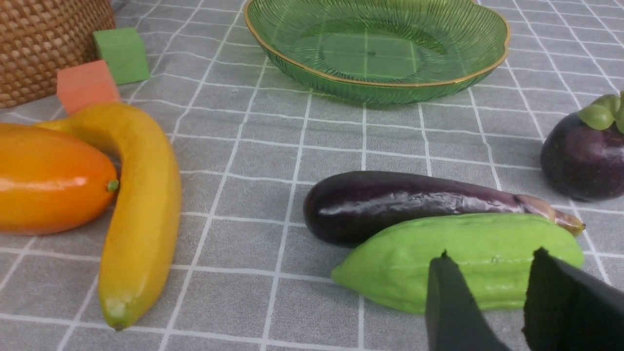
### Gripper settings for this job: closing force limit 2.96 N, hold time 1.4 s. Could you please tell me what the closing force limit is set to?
The closing force limit is set to 2.96 N.

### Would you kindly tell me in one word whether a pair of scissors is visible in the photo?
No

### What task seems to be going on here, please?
Picking up pretend produce

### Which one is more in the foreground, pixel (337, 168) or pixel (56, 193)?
pixel (56, 193)

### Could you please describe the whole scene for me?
Several pieces of produce, which look like toys or models, lie on a grey cloth with a white grid pattern, including a yellow banana, a dark purple eggplant and a ridged green item. A green dish with a gold-coloured rim sits at the back, with a woven basket and two small blocks at the upper left. Dark gripper fingers reach in from the lower right.

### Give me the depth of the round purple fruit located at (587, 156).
282mm

